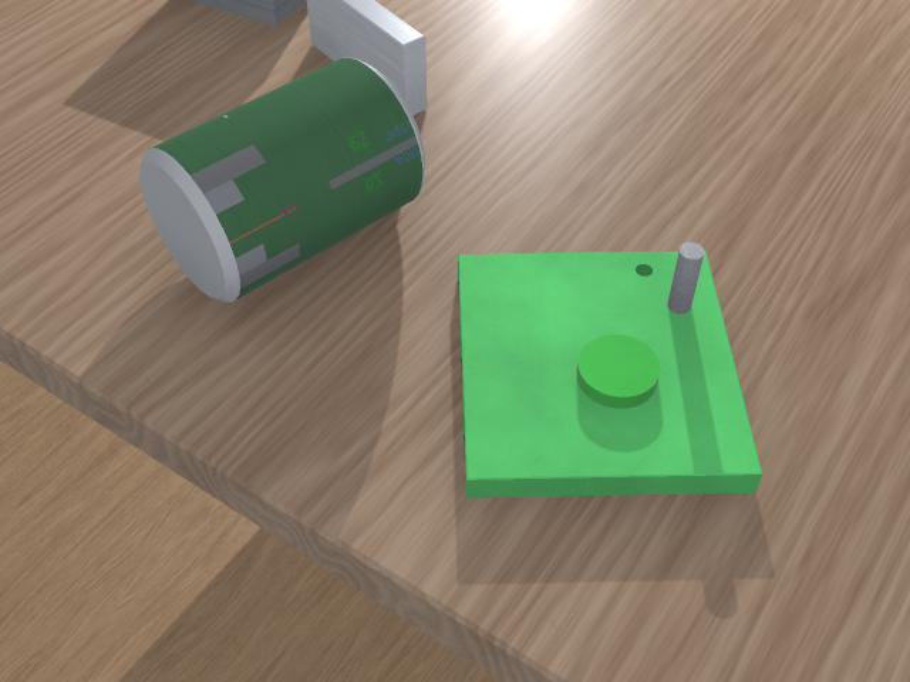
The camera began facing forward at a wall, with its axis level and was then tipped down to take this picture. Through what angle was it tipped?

49 degrees

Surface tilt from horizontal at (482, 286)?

0 degrees

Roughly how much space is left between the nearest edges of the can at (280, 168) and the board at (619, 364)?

3.7 centimetres

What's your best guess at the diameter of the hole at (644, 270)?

0.8 centimetres

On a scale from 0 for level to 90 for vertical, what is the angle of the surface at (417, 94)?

90 degrees

